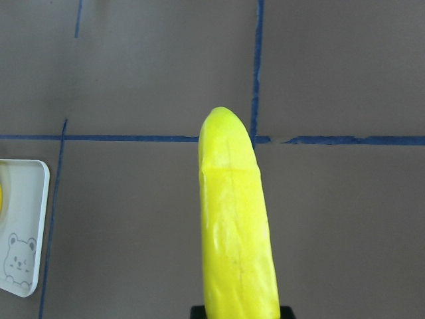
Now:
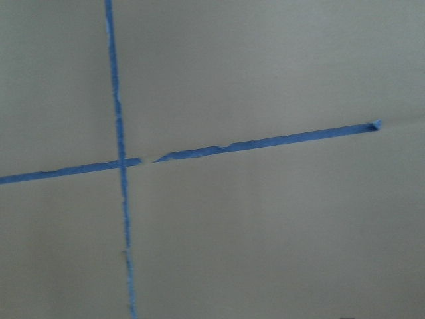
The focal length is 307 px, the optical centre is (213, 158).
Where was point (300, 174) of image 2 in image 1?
out of view
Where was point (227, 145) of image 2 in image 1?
[364, 137]
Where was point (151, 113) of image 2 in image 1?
[289, 95]
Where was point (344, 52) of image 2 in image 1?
out of view
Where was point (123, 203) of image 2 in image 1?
hidden
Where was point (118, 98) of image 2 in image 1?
[259, 78]
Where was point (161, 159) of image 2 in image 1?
[290, 141]
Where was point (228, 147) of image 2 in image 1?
[364, 140]
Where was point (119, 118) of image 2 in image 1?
[257, 97]
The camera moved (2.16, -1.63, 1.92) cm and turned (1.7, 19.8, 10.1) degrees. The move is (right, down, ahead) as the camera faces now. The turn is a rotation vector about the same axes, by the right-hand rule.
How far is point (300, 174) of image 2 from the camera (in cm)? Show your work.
Same point in image 1: out of view, so can't triangulate
Estimated depth ≈ 34.9 cm
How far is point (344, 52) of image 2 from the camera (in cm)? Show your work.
Same point in image 1: out of view, so can't triangulate
Estimated depth ≈ 35.2 cm
